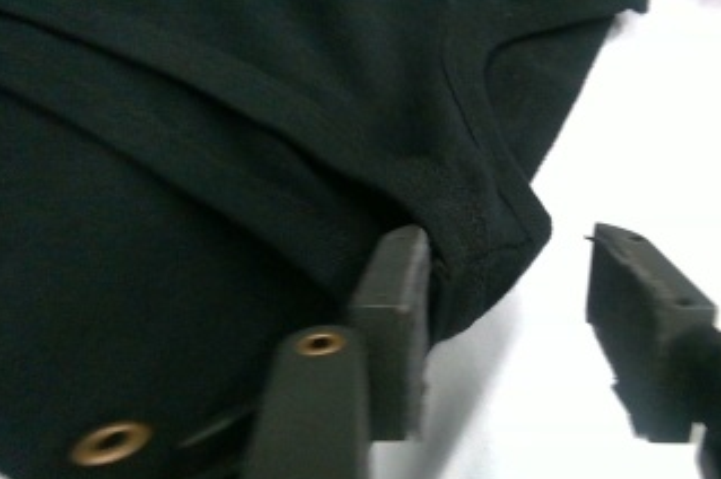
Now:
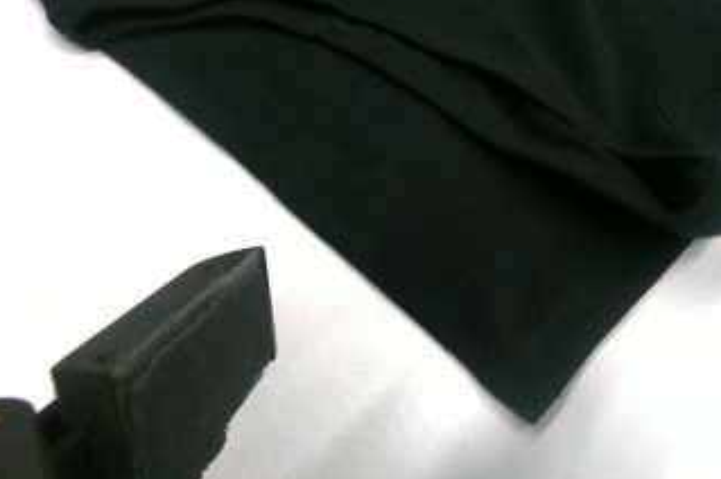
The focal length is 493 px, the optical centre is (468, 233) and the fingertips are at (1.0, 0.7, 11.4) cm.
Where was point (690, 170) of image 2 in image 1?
[432, 216]
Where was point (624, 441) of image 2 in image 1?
out of view
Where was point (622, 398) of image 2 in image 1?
out of view
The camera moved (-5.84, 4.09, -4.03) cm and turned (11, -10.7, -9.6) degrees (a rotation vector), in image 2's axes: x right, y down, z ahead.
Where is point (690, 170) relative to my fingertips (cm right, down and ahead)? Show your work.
Match in image 1: (432, 216)
Lens distortion: small
With the camera's turn undone = (432, 216) rotated by (-11, 10.7, 9.6) degrees = (520, 313)
Shift in x = 520 − 690 = -170 px
Pixels from centre = 520 − 468 = 52 px
Depth = (focal length × move right − pixels from centre × move ahead) ÷ shift = (493 × (-5.84) − 52 × (-4.03)) ÷ (-170) = (-2879.12 − (-209.56)) ÷ (-170) = -2669.56 ÷ (-170) = 15.7 cm
Right of the camera = (x − centre x) × depth ÷ focal length = (690 − 468) × 15.7 ÷ 493 = 7.1 cm
Down from the camera = (y − centre y) × depth ÷ focal length = (170 − 233) × 15.7 ÷ 493 = -2.0 cm
Offset = (right, down, depth) − fingertips = (7.1, -2.0, 15.7) − (1.0, 0.7, 11.4) = (6.1, -2.7, 4.3) cm
Between the fingers? no
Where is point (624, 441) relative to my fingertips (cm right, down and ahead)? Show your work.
Match in image 1: out of view, so can't triangulate
Depth by eye ≈ 13.5 cm
Right of the camera = (x − centre x) × depth ÷ focal length = (624 − 468) × 13.5 ÷ 493 = 4.3 cm
Down from the camera = (y − centre y) × depth ÷ focal length = (441 − 233) × 13.5 ÷ 493 = 5.7 cm
Offset = (right, down, depth) − fingertips = (4.3, 5.7, 13.5) − (1.0, 0.7, 11.4) = (3.3, 5.0, 2.1) cm
Between the fingers? no
